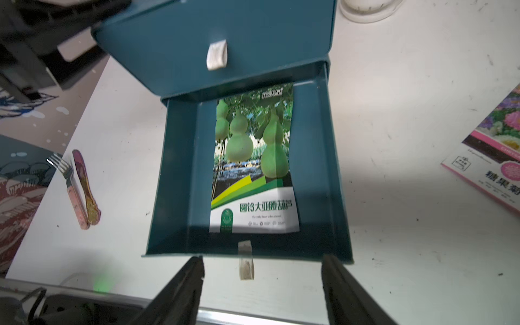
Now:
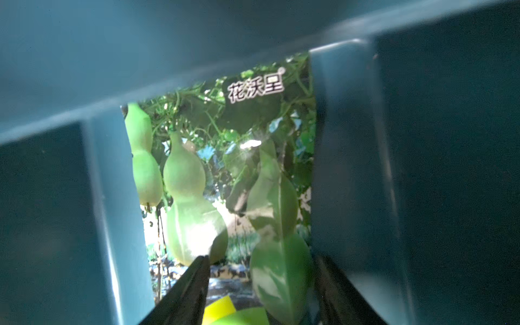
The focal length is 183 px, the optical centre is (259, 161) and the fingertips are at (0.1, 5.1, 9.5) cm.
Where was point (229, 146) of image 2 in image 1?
[259, 112]
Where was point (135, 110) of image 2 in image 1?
[222, 102]
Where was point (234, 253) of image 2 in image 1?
[255, 155]
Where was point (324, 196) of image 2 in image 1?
[295, 135]
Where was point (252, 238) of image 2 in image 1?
[263, 147]
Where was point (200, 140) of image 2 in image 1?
[248, 111]
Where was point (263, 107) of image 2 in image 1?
[273, 99]
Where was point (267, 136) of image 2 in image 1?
[274, 108]
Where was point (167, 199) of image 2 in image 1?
[229, 134]
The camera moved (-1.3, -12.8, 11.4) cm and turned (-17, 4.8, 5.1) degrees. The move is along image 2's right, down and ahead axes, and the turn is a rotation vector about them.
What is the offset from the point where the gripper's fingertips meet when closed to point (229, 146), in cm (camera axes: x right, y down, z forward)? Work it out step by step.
Same point in image 1: (259, 112)
Lens distortion: small, but non-square pixels can throw off triangulation
Depth by eye ~ 9.3 cm
Right of the camera = (x - centre x) * depth / focal length = (229 - 259) * 9.3 / 183 = -1.5 cm
Down from the camera = (y - centre y) * depth / focal length = (146 - 161) * 9.3 / 183 = -0.8 cm
Offset = (right, down, depth) - fingertips = (-1.5, -0.8, 9.3) - (0.1, 5.1, 9.5) = (-1.6, -5.9, -0.2) cm
If I closed now, would that point be between the fingertips? no
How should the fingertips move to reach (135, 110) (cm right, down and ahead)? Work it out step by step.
Same point in image 1: (222, 102)
Lens distortion: small, but non-square pixels can throw off triangulation
Depth by eye ~ 11.1 cm
Right of the camera ~ -7.5 cm
Down from the camera ~ -2.9 cm
Offset = (right, down, depth) - fingertips = (-7.5, -2.9, 11.1) - (0.1, 5.1, 9.5) = (-7.6, -8.0, 1.6) cm
If I closed now, would that point be between the fingertips? no
